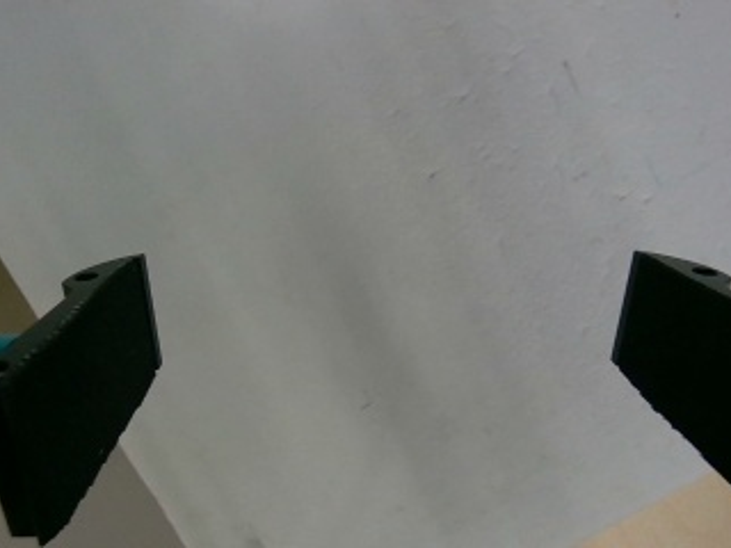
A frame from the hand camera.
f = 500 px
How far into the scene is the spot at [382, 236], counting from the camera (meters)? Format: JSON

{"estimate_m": 0.204}

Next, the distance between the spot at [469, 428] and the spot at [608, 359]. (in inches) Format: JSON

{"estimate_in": 2.6}

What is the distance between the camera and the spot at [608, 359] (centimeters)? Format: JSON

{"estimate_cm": 21.6}

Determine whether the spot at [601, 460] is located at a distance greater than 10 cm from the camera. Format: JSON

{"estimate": true}

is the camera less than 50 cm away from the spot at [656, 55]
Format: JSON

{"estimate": true}

